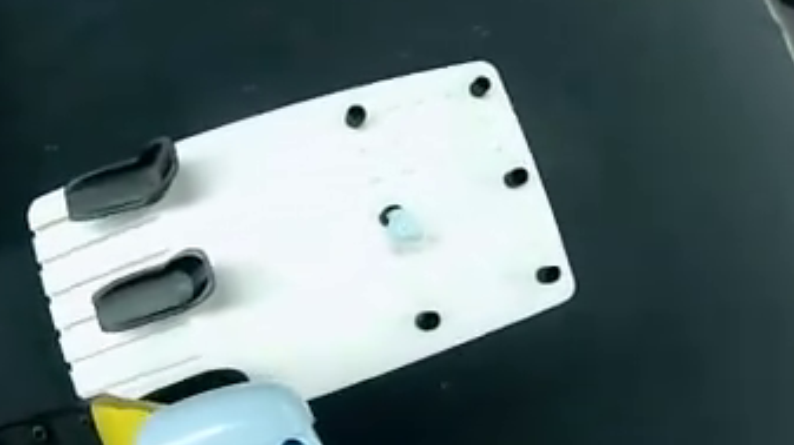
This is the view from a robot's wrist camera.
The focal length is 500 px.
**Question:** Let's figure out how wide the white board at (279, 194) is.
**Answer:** 16.0 cm

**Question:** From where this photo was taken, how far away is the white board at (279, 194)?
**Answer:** 26.6 cm

